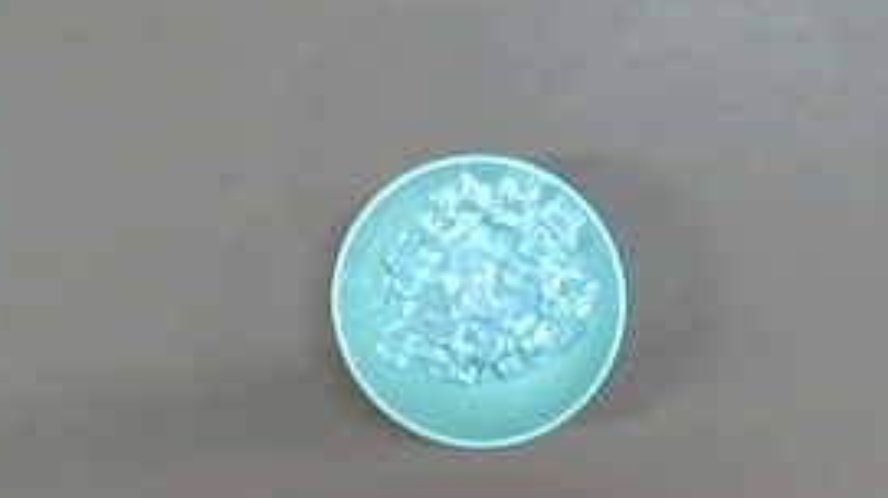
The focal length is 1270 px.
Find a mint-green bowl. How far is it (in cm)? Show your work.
Location: (502, 411)
Edge pixels: (376, 197), (584, 405)
Apparent span = √((584 − 376)² + (405 − 197)²) = 294 px
True span ≈ 13.6 cm
Distance from the camera = focal length × true span / apparent span = 1270 × 13.6 / 294 = 58.7 cm
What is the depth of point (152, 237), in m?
0.625
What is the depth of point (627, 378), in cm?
63.3
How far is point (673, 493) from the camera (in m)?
0.641
